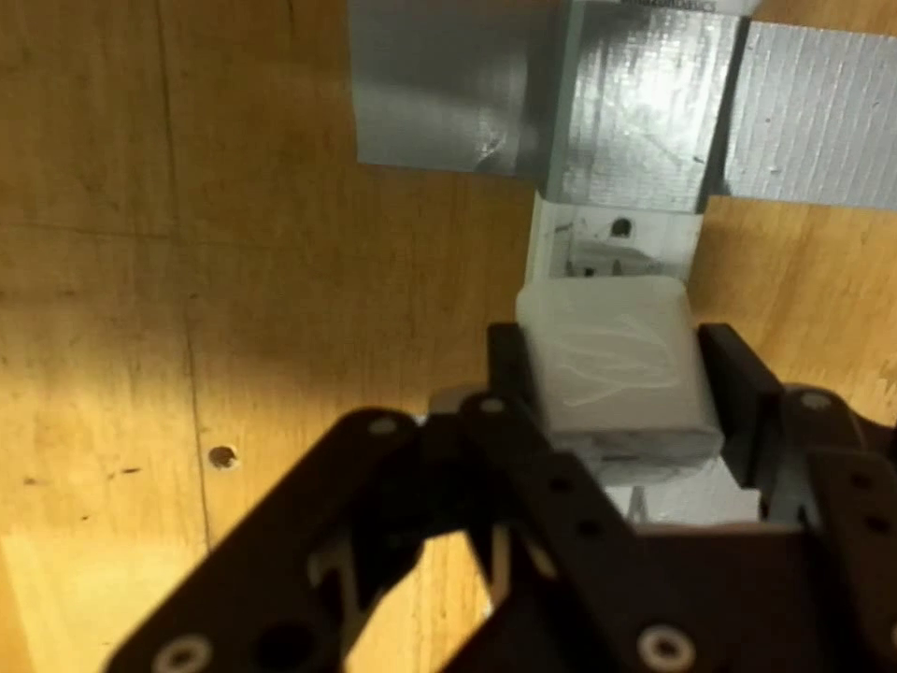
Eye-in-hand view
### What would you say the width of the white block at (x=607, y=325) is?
roughly 3.8 centimeters

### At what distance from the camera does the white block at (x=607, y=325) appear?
roughly 16.2 centimeters

